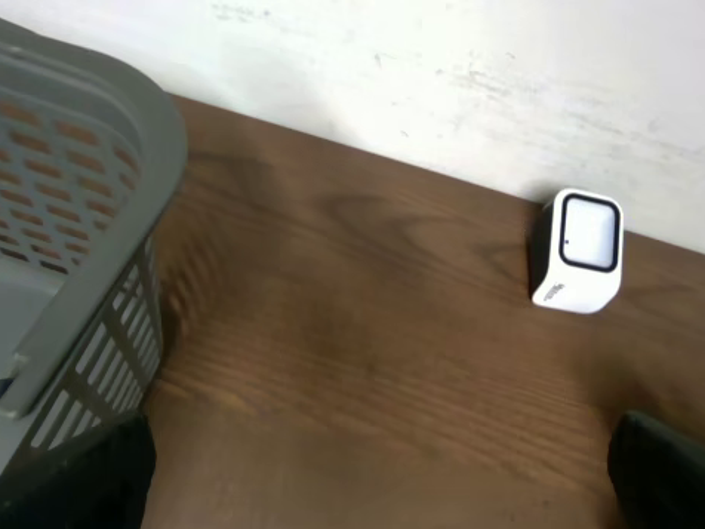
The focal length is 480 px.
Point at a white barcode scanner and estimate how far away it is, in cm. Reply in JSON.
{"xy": [576, 237], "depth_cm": 53.4}
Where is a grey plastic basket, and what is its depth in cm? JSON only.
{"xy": [43, 142], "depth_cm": 33.6}
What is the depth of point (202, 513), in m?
0.400
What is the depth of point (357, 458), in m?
0.446
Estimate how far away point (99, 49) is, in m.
0.585
